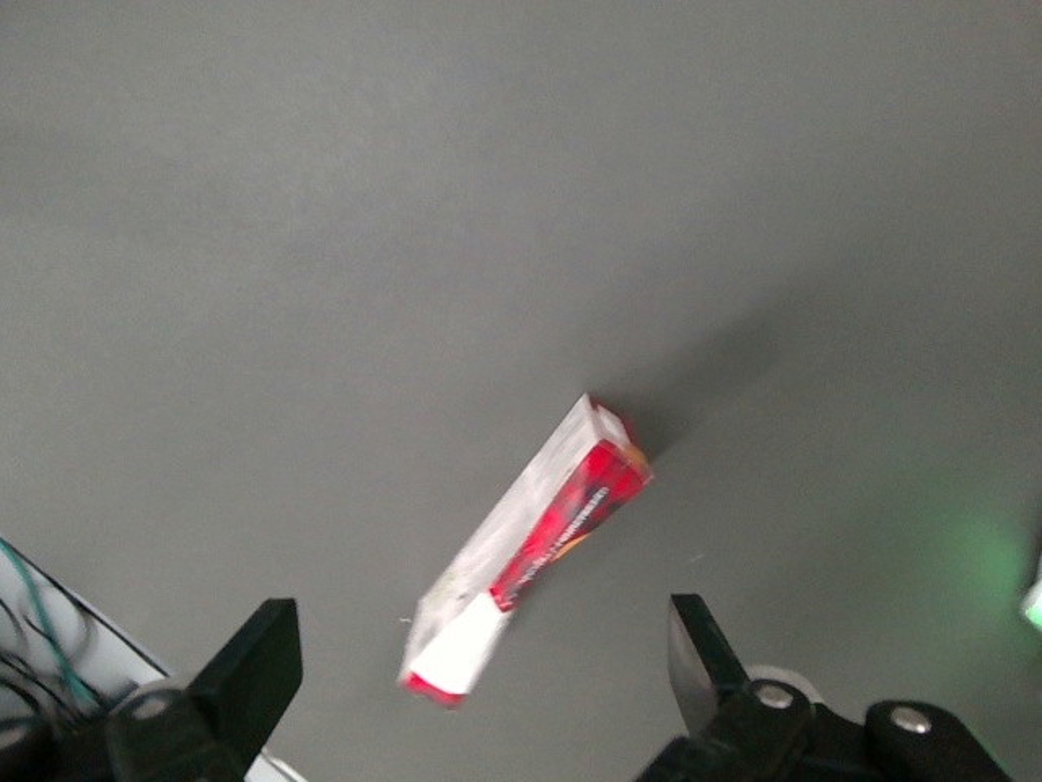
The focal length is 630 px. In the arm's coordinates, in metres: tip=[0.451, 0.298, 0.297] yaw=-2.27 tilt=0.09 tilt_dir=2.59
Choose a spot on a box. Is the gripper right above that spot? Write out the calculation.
Box: at (529, 546)
Going straight down, the gripper lands at: (500, 366)
Offset right in the image ≈ 0.018 m
Offset up in the image ≈ -0.087 m
Image right, in the arm's axes = (cos(yaw), sin(yaw)) = (cos(-2.27), sin(-2.27)) = (-0.644, -0.765)
Image up, in the arm's axes = (-sin(yaw), cos(yaw)) = (0.765, -0.644)
Move = offset right · image right + offset up · image up = 0.018 · (-0.644, -0.765) + (-0.087) · (0.765, -0.644) = (-0.078, 0.042) m
Goal = tip + move = (0.451, 0.298) + (-0.078, 0.042) = (0.373, 0.340) m
Length of the move = √((-0.078)² + 0.042²) = 0.089 m
Lined up (within 0.02 m)? 0.089 ≥ 0.02, so no
